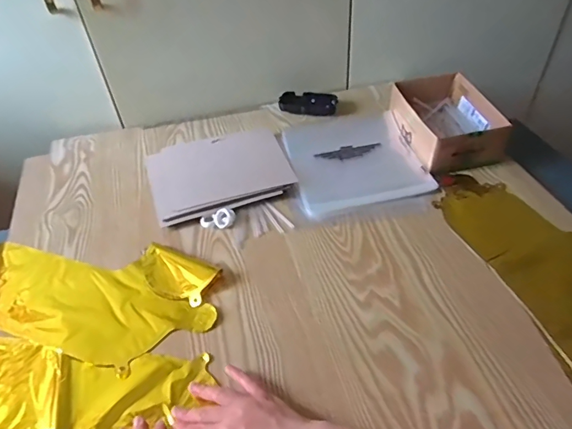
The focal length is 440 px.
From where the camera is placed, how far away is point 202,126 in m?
0.86

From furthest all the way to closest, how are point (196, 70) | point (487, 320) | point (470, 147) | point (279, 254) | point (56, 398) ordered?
point (196, 70) → point (470, 147) → point (279, 254) → point (487, 320) → point (56, 398)

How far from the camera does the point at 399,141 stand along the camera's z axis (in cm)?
78.6

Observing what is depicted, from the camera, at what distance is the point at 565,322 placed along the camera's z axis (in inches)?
20.40

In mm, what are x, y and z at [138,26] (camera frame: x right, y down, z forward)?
(-252, -322, 758)

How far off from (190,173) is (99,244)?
18.8 centimetres

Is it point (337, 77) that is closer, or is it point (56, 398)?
point (56, 398)

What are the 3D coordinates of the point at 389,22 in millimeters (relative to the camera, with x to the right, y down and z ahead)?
(246, -456, 1069)

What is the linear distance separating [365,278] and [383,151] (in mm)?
281

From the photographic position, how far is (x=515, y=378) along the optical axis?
18.78 inches

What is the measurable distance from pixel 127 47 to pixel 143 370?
0.56 meters

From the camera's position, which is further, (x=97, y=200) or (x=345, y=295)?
(x=97, y=200)

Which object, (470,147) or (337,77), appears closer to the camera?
(470,147)

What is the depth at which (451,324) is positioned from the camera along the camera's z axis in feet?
1.73

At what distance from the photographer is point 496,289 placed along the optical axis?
559 mm

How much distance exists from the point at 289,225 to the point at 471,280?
0.26m

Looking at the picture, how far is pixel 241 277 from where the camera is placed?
0.59 meters

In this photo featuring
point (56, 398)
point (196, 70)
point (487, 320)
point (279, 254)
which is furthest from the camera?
point (196, 70)

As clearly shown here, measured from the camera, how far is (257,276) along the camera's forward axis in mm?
589

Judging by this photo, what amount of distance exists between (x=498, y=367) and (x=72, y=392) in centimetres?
47.3

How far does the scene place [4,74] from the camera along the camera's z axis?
0.80 m

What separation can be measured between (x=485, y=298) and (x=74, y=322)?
0.52 m

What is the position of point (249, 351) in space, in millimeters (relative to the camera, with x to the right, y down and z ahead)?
(-43, 160, 508)
